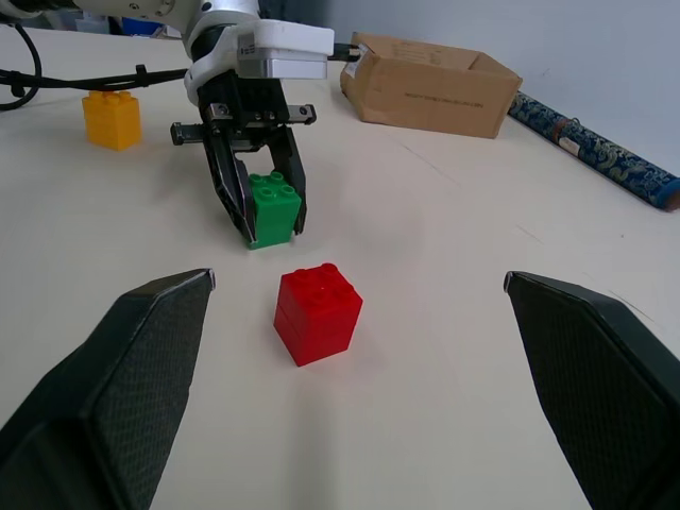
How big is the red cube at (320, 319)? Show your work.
Real size ≈ 4.7 cm
Edge pixels: (302, 268), (333, 354)
Size in the image = √((333 - 302)² + (354 - 268)²) = 91 px
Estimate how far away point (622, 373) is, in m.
0.062
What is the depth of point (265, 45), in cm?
19.9
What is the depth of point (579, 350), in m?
0.072
